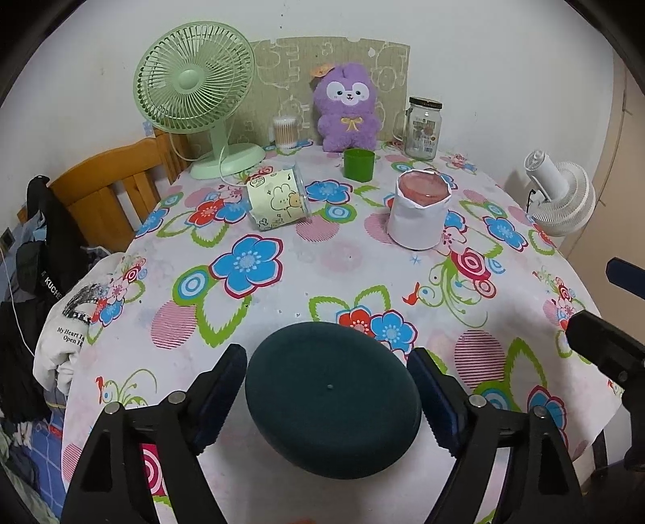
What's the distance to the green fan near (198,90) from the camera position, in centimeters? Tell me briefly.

Looks like 26.6cm.

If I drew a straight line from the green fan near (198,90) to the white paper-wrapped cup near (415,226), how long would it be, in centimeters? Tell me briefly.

Roughly 38.6cm.

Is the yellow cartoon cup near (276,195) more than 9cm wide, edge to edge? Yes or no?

no

